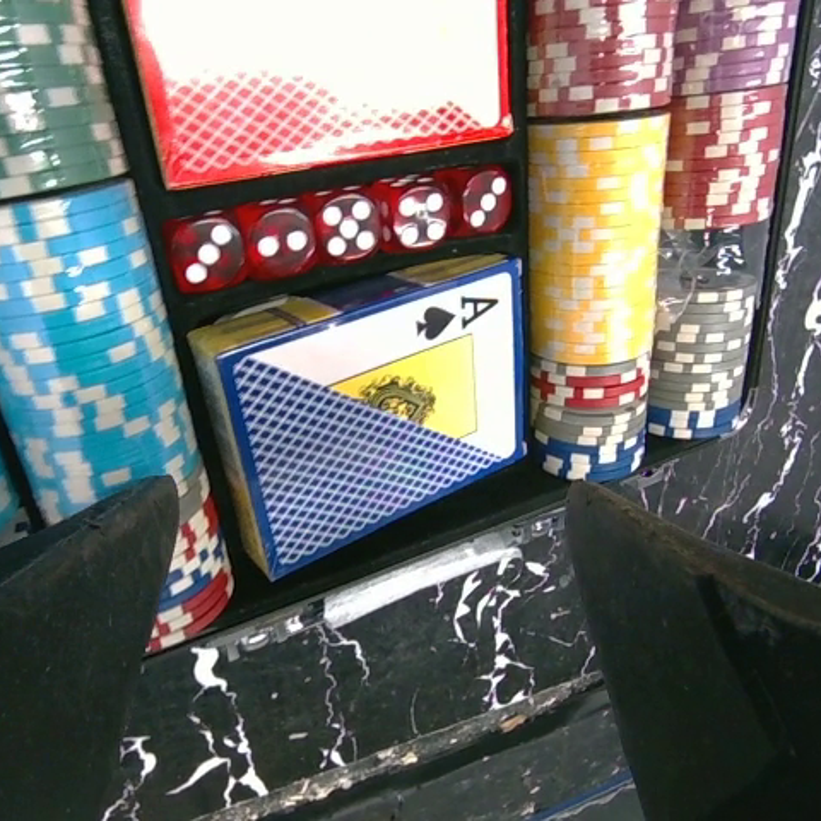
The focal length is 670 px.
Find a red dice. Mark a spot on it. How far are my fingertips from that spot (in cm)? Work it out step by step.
Where the fingertips would meet: at (370, 498), depth ~ 14.9 cm
Red dice: at (207, 243), depth ~ 15.7 cm
Ahead = object depth - fingertip depth = 15.7 - 14.9 = 0.8 cm
Right of the fingertips ~ -3.8 cm
Down from the fingertips ~ -5.9 cm
Distance = sqrt(ahead**2 + right**2 + down**2) = sqrt(0.8**2 + (-3.8)**2 + (-5.9)**2) = 7.1 cm
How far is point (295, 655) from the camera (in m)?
0.251
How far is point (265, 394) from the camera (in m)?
0.164
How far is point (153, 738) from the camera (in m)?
0.238
